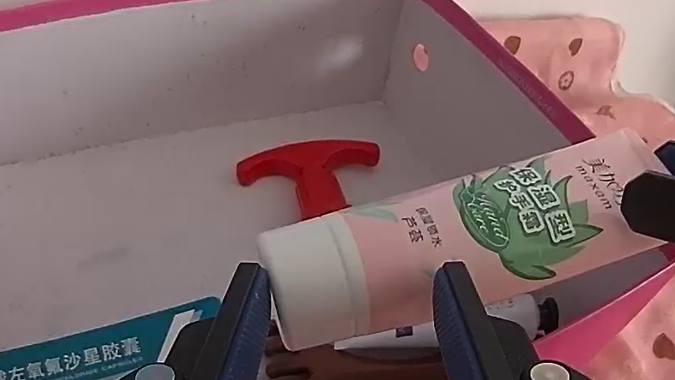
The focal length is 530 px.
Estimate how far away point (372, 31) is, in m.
0.344
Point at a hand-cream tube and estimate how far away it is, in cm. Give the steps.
Location: (525, 225)
Opposite edges: (451, 180), (486, 302)
Apparent span = √((486 − 451)² + (302 − 180)²) = 127 px
Actual span ≈ 3.5 cm
Distance = focal length × actual span / apparent span = 530 × 3.5 / 127 = 14.6 cm
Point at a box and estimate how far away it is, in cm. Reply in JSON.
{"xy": [55, 187], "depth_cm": 28.0}
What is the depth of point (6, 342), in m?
0.202
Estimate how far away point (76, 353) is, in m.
0.166
